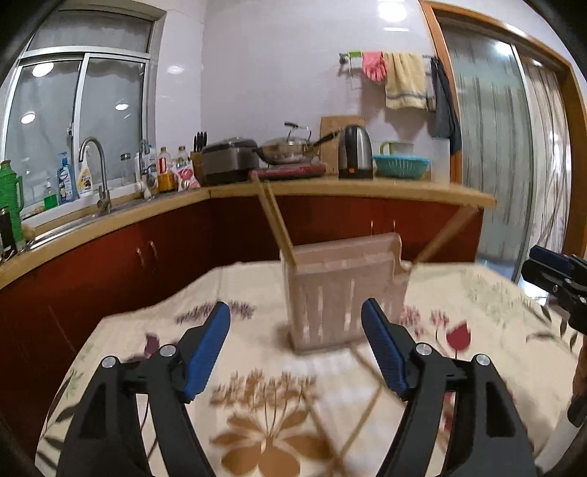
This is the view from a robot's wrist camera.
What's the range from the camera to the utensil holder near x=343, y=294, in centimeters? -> 27.2 cm.
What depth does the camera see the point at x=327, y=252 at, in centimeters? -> 31.3 cm.
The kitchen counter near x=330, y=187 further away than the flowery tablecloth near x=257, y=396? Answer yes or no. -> Yes.
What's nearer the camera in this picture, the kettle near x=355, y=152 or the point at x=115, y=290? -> The point at x=115, y=290.
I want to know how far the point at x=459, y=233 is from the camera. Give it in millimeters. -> 619 mm.
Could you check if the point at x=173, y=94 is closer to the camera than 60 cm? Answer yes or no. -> No.
